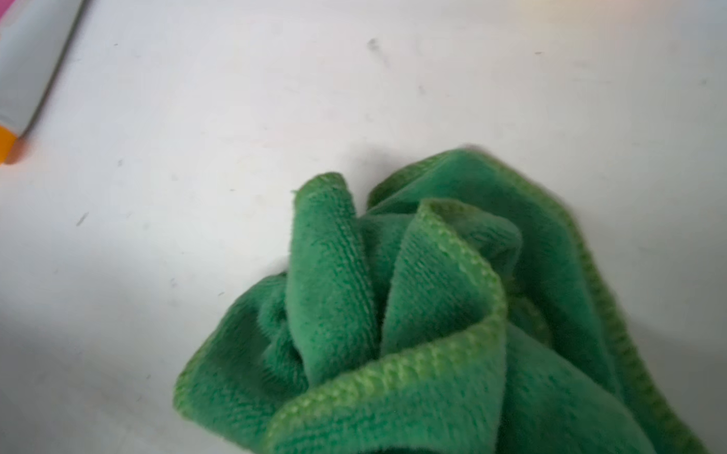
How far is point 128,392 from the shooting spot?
133mm

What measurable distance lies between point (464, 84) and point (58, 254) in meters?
0.178

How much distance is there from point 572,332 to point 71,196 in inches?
7.77

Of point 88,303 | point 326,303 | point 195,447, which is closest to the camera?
point 326,303

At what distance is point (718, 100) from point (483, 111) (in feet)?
0.199

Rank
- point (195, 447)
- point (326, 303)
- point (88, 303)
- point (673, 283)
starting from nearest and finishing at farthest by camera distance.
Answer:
point (326, 303), point (673, 283), point (195, 447), point (88, 303)

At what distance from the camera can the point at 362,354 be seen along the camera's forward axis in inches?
2.69

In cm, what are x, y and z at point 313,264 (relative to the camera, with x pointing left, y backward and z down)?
(1.0, -7.4, 0.7)

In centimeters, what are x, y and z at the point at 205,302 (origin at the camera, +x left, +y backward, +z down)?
(5.6, -12.7, 2.5)

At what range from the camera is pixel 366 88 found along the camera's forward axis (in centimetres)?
11.9

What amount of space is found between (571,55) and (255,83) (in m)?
0.110

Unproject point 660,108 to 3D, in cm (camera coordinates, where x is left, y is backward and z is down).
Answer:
(-8.4, -9.5, -3.1)

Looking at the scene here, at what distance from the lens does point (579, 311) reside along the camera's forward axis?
0.287 ft

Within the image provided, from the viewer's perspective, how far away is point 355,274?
72mm

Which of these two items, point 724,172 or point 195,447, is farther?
point 195,447

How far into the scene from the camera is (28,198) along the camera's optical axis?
16.4 cm

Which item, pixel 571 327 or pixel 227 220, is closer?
pixel 571 327

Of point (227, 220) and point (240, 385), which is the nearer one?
point (240, 385)

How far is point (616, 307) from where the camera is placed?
91 mm

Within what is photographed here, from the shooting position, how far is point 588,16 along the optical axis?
4.08 inches

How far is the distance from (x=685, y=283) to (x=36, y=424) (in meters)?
0.227

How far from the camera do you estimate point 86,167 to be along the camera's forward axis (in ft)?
0.509
